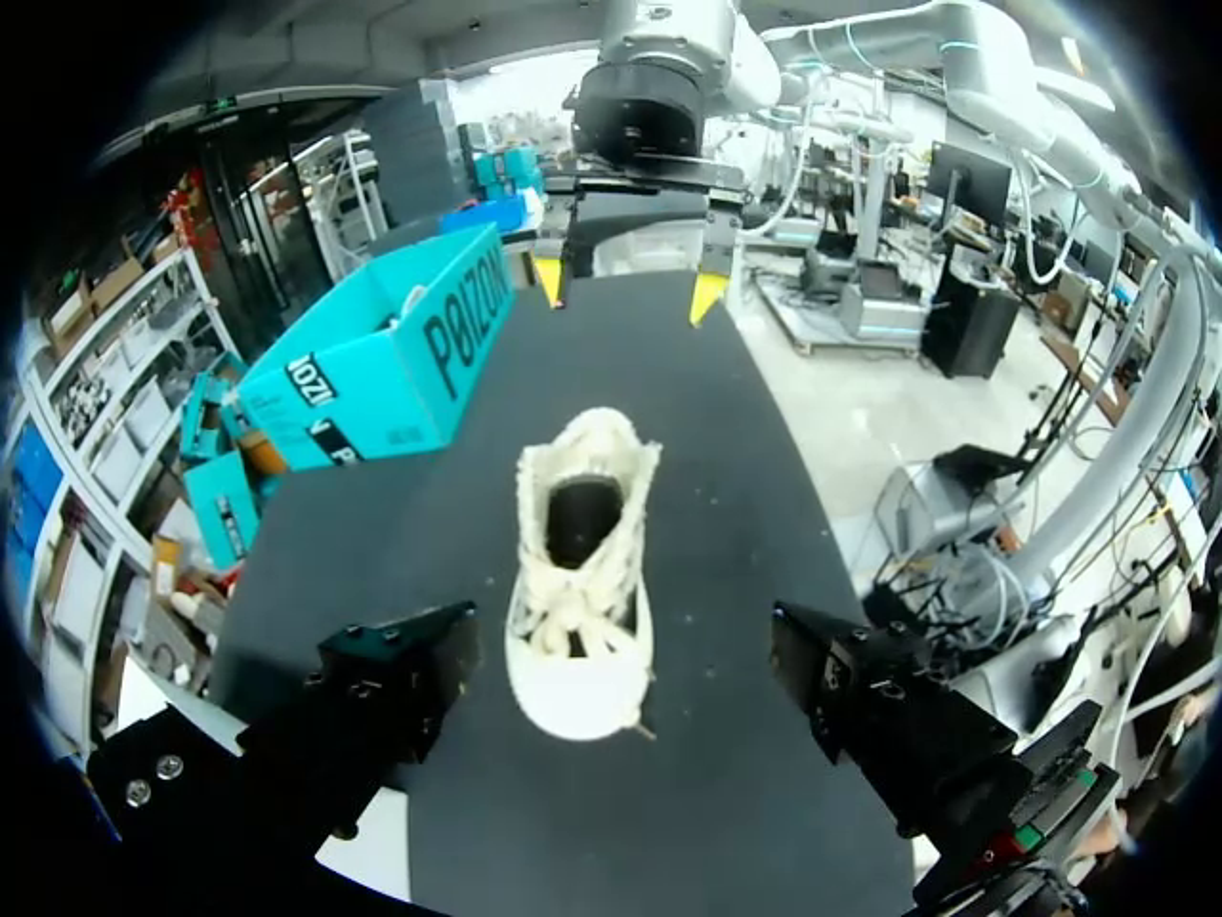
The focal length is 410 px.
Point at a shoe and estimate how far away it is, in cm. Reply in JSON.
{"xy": [579, 625], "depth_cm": 21.2}
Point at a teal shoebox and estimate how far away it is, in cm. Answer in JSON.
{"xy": [371, 377], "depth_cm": 34.3}
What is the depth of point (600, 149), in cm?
19.5
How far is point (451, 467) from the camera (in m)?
0.409
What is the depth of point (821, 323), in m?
1.738
